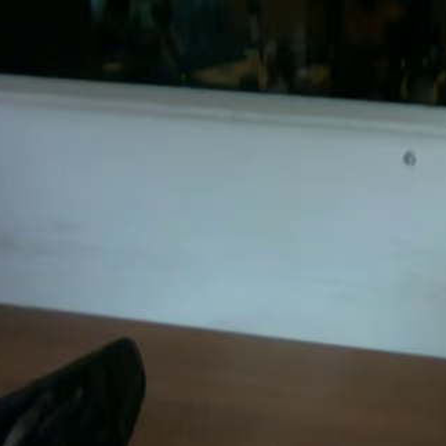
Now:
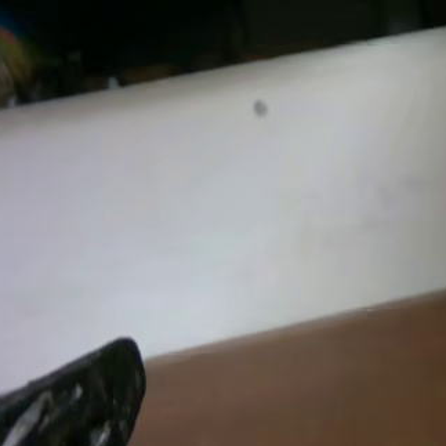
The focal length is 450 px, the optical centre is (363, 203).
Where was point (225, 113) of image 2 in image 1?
[371, 151]
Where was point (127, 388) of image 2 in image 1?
on the gripper
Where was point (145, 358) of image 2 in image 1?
[232, 331]
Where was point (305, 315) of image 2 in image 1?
[382, 345]
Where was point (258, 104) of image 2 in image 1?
[409, 152]
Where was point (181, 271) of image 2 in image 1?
[284, 273]
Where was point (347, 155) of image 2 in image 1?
out of view
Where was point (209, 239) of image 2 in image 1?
[318, 256]
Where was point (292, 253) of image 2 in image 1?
[389, 291]
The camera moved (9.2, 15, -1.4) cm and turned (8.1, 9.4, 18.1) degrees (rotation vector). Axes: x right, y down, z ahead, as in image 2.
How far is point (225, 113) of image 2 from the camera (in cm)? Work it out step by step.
Match in image 1: (371, 151)
Lens distortion: small
Without the rotation = (371, 151) rotated by (-8.1, -9.4, -18.1) degrees = (291, 225)
Shift in y = 225 - 113 = 112 px
Pixels from centre = 225 - 203 = 22 px
Depth = (focal length * move down - pixels from centre * move ahead) / shift = (450 * 15 - 22 * (-1.4)) / 112 = (6750 - (-30.8)) / 112 = 6780.8 / 112 = 60.5 cm
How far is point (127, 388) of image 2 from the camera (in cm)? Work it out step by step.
Match in image 1: it moves with the camera, so can't triangulate
Depth ≈ 8.8 cm
